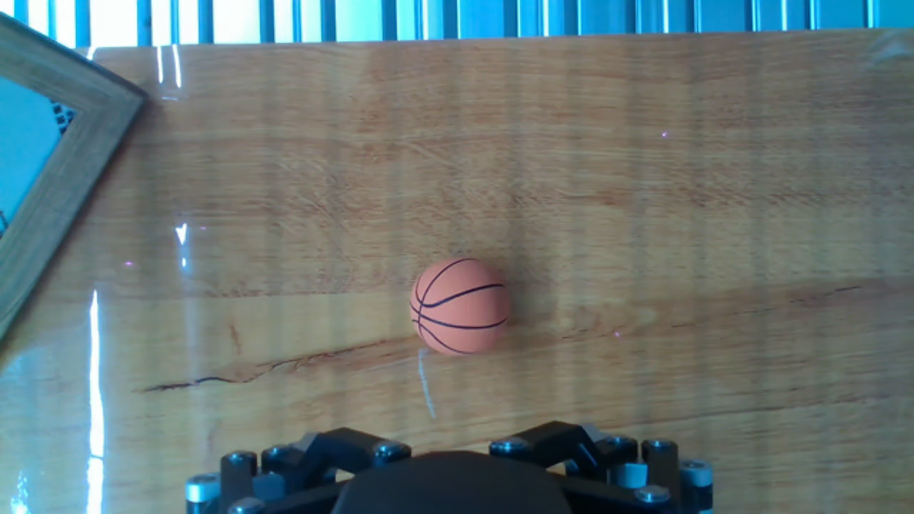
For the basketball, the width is 2 inches.
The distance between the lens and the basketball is 14 inches.
